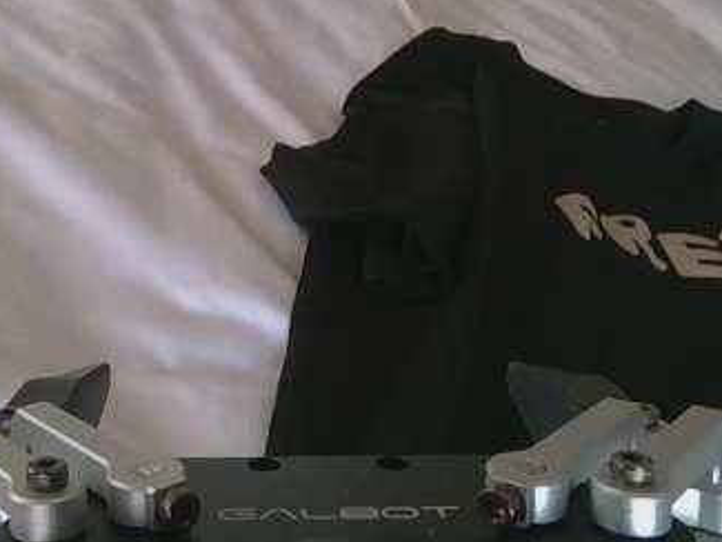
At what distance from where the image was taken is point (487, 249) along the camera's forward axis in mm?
434

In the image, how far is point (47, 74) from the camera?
1.633 ft

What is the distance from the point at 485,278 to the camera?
416 mm

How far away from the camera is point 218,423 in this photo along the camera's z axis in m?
0.321

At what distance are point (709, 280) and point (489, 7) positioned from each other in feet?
1.453

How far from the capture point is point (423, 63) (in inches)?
24.33

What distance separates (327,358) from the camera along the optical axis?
0.354m

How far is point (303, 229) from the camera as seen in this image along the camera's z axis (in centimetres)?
44.0

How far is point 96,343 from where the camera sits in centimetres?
33.3

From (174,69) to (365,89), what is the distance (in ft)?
0.423

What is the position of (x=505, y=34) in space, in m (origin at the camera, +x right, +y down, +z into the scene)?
(0.132, -0.218, 0.806)

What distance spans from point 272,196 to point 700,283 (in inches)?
9.61

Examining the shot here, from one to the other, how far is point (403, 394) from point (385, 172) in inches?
6.32

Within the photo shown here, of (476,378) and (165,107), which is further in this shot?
(165,107)

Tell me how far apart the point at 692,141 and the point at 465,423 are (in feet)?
1.404

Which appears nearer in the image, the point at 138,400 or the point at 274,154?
the point at 138,400

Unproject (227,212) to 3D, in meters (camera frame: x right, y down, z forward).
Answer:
(-0.066, -0.029, 0.427)

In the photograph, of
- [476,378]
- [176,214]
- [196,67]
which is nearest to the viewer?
[476,378]

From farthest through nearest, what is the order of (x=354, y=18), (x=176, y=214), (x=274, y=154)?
(x=354, y=18)
(x=274, y=154)
(x=176, y=214)

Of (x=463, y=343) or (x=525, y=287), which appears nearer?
(x=463, y=343)

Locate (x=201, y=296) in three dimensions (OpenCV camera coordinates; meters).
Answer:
(-0.068, 0.011, 0.372)

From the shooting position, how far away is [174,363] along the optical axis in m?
0.338

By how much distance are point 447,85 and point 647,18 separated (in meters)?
0.467
